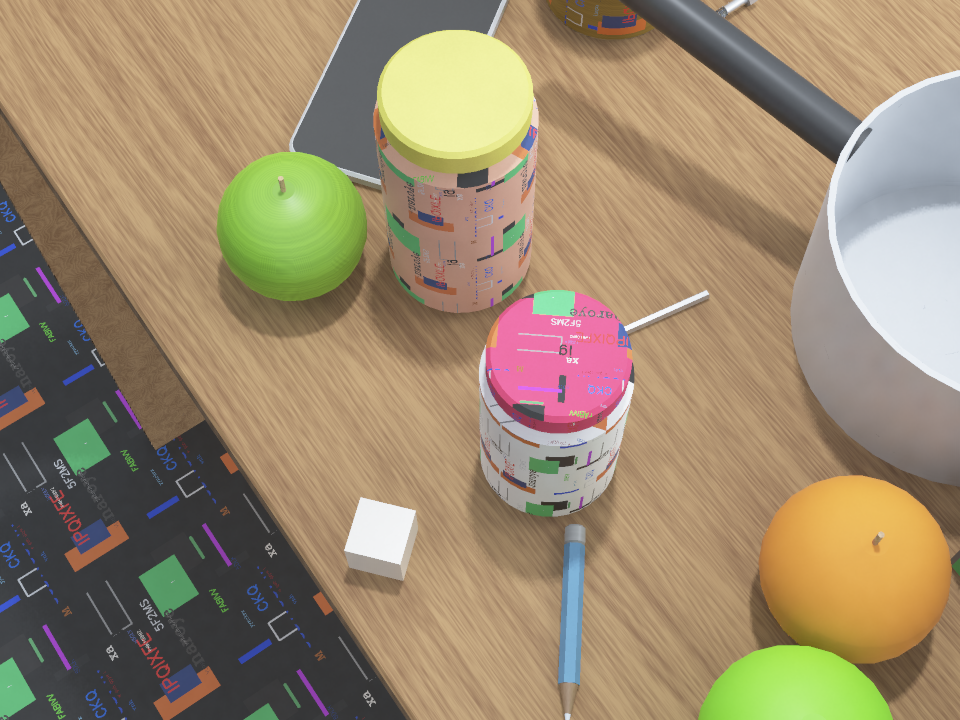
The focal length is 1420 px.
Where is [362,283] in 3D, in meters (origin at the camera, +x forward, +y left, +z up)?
(0.704, 0.058, 0.038)

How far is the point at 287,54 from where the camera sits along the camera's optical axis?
76.3 cm

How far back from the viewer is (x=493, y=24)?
762 millimetres

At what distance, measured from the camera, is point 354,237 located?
0.664 meters

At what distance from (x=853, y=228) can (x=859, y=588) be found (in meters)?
0.217

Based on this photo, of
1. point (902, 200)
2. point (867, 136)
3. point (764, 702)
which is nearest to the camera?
point (764, 702)

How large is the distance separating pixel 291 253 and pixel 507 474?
0.467ft

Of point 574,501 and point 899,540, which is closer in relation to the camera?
point 899,540

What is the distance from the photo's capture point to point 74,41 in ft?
2.518

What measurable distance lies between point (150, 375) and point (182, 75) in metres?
0.746

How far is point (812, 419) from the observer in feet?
2.205

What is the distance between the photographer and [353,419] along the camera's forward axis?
67.3 cm

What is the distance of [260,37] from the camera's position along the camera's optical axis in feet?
2.520

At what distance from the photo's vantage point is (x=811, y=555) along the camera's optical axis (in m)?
0.575

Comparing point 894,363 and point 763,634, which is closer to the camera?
point 894,363

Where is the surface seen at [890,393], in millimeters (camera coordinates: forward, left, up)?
(611, -176, -14)

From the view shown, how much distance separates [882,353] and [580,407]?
0.137 metres
